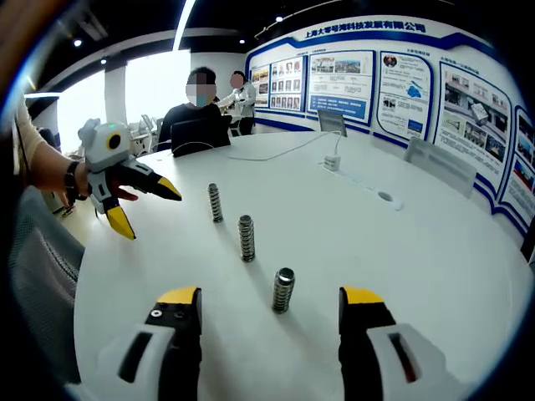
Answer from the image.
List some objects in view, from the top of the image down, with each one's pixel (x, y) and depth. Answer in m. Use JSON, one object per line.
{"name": "gray mesh chair", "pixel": [329, 121], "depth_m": 1.768}
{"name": "black laptop", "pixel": [200, 134], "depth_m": 0.556}
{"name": "metal spring", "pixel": [213, 192], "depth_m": 0.225}
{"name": "white power strip", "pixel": [394, 202], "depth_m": 0.323}
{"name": "metal spring", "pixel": [246, 228], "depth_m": 0.168}
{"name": "metal spring", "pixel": [284, 278], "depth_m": 0.114}

